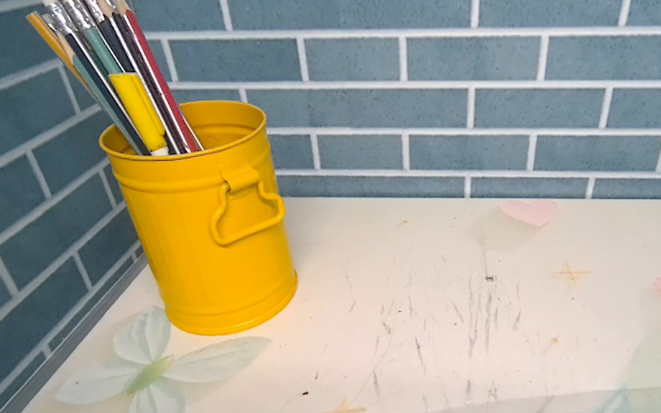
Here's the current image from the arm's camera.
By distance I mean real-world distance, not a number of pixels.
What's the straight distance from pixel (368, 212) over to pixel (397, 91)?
The distance is about 0.114 meters.
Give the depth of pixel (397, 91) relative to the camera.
I'd estimate 0.475 meters.
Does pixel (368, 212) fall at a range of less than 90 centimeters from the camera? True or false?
true
